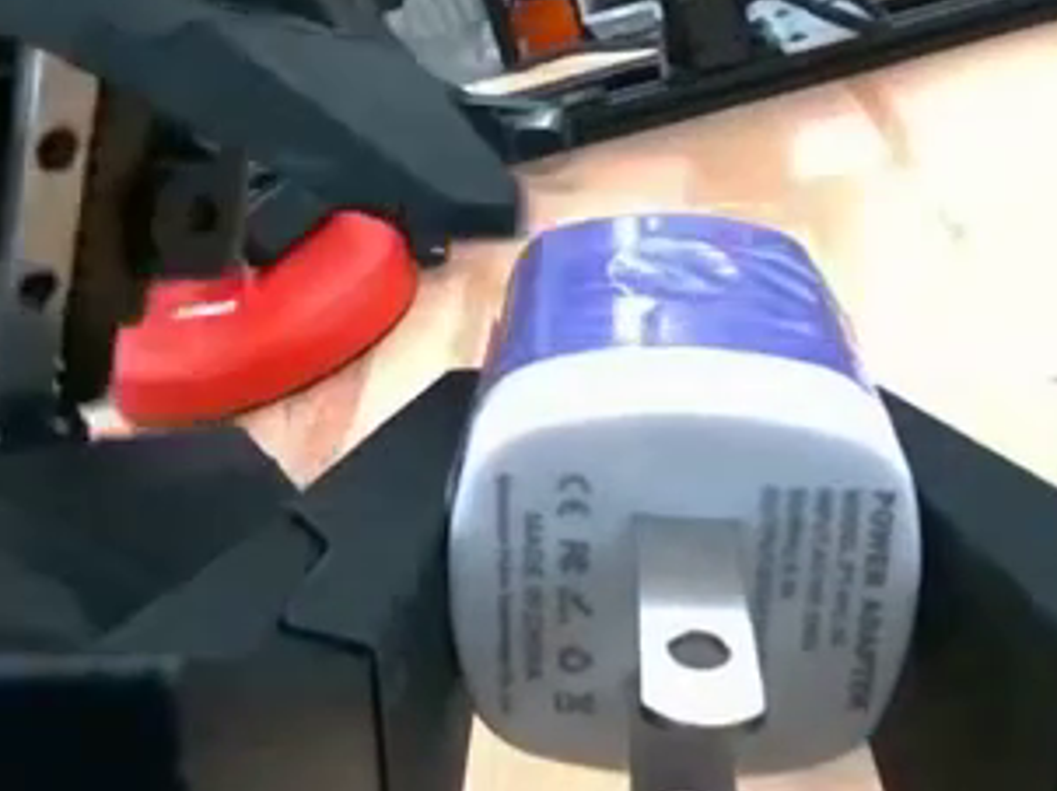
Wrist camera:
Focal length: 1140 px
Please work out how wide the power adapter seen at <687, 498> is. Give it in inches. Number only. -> 1
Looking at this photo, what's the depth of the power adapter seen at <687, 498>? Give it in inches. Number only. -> 3
